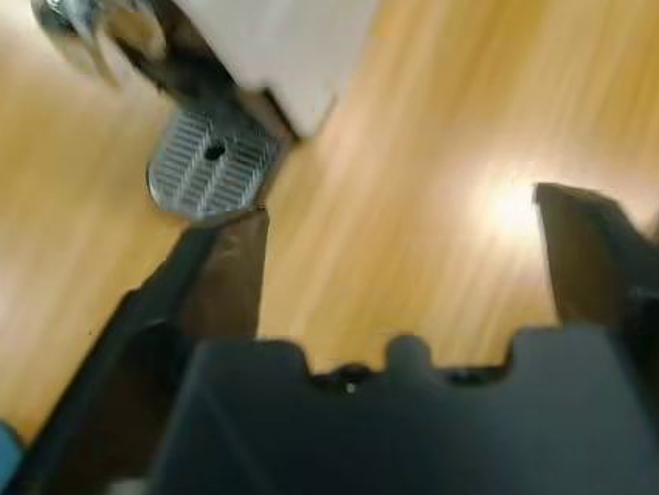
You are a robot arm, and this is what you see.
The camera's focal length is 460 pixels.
Report the depth value at the spot at (247, 36). No need to be exact.
I'd estimate 9in.
Estimate how far from the lens the spot at (78, 193) is. No need to be exact.
Somewhere near 16in.
Measure how far the spot at (624, 48) and the spot at (464, 283) are from each other. No need to be exact.
Somewhere around 9in.
At what distance from the camera does the spot at (624, 48) appear? No need to be exact.
The spot at (624, 48) sits about 13in away.
Which object has the greater depth, the spot at (464, 283) or the spot at (501, 402)?
The spot at (464, 283) is farther.
How far from the camera would you say the spot at (109, 304) is? No need to be exact.
Its depth is about 15in.
Tell me if the spot at (290, 334) is nearer to the camera than 21in. Return a boolean.
True
how far is it the spot at (247, 36) to the spot at (78, 193)
No need to be exact.
~9in
